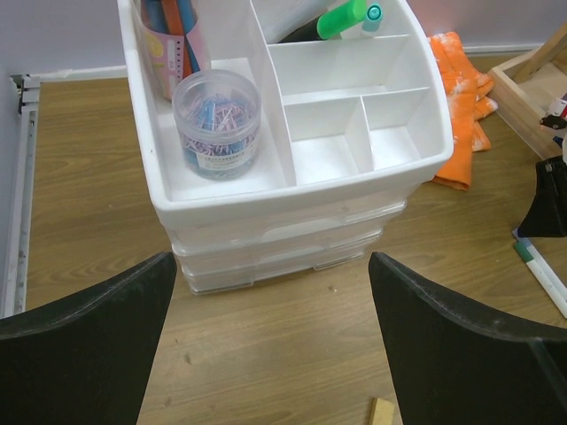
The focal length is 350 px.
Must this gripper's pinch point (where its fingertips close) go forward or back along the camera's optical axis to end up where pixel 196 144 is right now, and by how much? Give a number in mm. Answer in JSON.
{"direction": "forward", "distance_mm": 84}

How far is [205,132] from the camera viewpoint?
223mm

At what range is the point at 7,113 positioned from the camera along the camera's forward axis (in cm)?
51.4

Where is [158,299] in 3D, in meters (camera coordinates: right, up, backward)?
(-0.048, -0.031, -0.131)

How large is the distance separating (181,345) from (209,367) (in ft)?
0.14

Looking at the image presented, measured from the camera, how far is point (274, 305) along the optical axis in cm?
43.4

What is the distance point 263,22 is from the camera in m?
0.29

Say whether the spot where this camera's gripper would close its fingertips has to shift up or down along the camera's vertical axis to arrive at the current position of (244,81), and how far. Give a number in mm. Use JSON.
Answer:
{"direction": "up", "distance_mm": 113}

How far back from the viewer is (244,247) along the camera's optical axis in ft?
1.04

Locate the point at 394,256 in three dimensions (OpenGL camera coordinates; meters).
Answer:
(0.152, -0.055, -0.484)

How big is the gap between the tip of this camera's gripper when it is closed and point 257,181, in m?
0.13

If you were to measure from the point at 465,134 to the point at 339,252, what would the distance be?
0.32m

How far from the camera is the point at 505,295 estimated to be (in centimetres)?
48.1

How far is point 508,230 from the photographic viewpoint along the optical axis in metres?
0.53

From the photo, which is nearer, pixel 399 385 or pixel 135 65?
pixel 399 385

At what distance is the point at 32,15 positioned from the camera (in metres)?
0.48

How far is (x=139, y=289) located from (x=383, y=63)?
284mm

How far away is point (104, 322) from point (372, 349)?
1.284ft

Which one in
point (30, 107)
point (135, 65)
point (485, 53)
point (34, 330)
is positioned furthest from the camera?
point (485, 53)

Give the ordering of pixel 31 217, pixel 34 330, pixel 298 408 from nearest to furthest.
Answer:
1. pixel 34 330
2. pixel 298 408
3. pixel 31 217

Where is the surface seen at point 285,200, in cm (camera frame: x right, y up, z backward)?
(0.0, 1.2, -25.5)

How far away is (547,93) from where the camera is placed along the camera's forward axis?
0.67m

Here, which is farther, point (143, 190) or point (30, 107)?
point (30, 107)

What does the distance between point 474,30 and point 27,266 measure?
0.85 meters

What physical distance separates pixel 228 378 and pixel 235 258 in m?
0.15

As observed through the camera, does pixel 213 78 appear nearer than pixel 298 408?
Yes

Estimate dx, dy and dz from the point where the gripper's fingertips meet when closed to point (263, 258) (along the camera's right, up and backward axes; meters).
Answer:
(-0.018, -0.026, -0.223)
